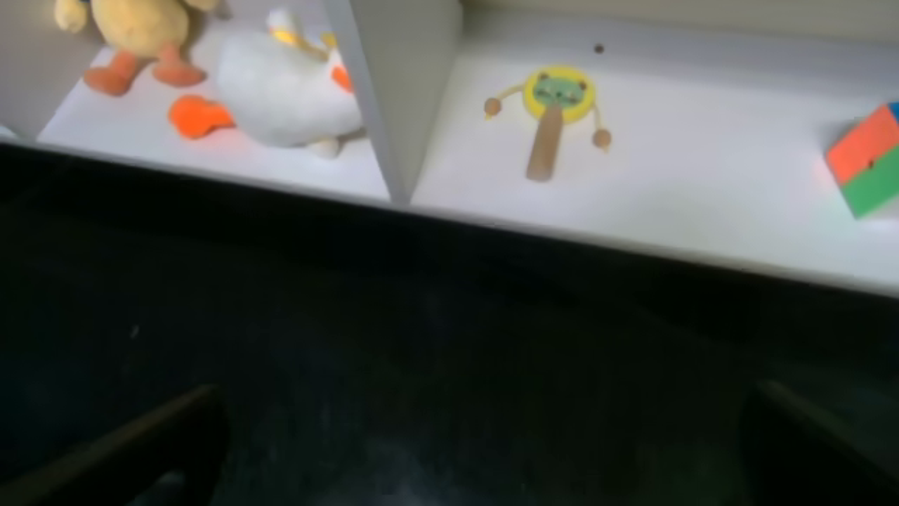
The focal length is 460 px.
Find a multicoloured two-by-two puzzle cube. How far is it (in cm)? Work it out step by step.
Location: (863, 156)
Opposite edges: (863, 121), (863, 217)
Size in the image = 217 − 121 = 96 px
Physical size ≈ 5.8 cm
Distance from the camera = focal length × physical size / size in the image = 460 × 5.8 / 96 = 27.8 cm
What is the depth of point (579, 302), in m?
0.37
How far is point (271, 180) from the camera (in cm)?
33.0
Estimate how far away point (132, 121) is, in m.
0.36
